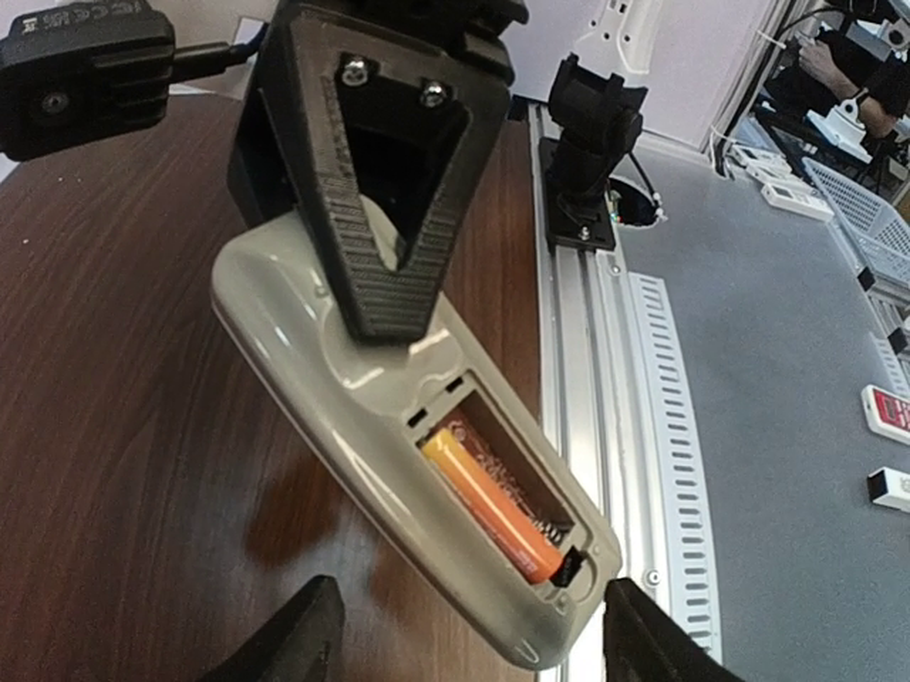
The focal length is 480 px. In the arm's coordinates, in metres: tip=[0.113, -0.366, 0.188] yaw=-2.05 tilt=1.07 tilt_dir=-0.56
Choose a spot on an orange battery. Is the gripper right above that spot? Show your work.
Orange battery: at (522, 543)
Going straight down, the gripper lands at: (469, 605)
Offset right in the picture ≈ 0.011 m
Offset up in the picture ≈ 0.014 m
Picture right, in the arm's axes = (cos(yaw), sin(yaw)) = (cos(-2.05), sin(-2.05)) = (-0.461, -0.887)
Picture up, in the arm's axes = (-sin(yaw), cos(yaw)) = (0.887, -0.461)
Move = offset right × picture right + offset up × picture up = 0.011 × (-0.461, -0.887) + 0.014 × (0.887, -0.461) = (0.007, -0.016) m
Target = tip + move = (0.113, -0.366) + (0.007, -0.016) = (0.120, -0.382) m
Length of the move = √(0.007² + (-0.016)²) = 0.017 m
Lined up (within 0.02 m)? 0.017 < 0.02, so yes
